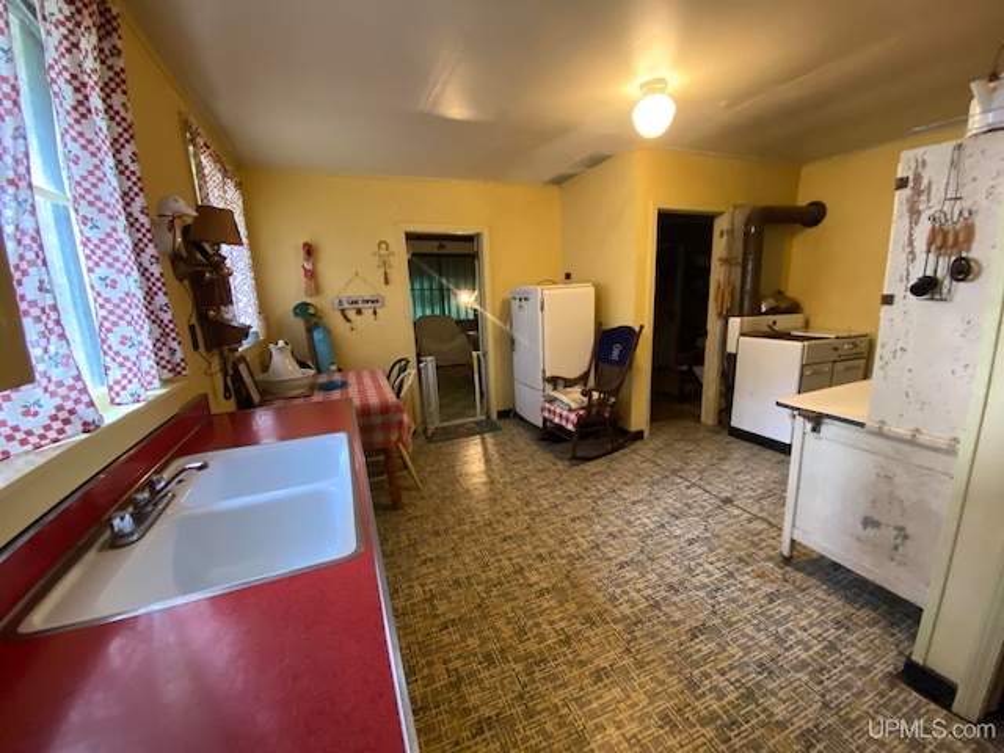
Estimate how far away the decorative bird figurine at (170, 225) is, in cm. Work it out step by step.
Endpoints: (184, 201), (156, 248)
Actual size ~ 20.8 cm
Apparent size = sqrt((184 - 156)**2 + (248 - 201)**2) = 55 px
Focal length ~ 390 px
Distance from the camera = focal length * actual size / apparent size = 390 * 20.8 / 55 = 147.5 cm
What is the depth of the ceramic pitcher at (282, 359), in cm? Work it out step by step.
Endpoints: (281, 339), (281, 379)
Actual size ~ 26.0 cm
Apparent size = 379 - 339 = 40 px
Distance from the camera = focal length * actual size / apparent size = 390 * 26.0 / 40 = 253.5 cm
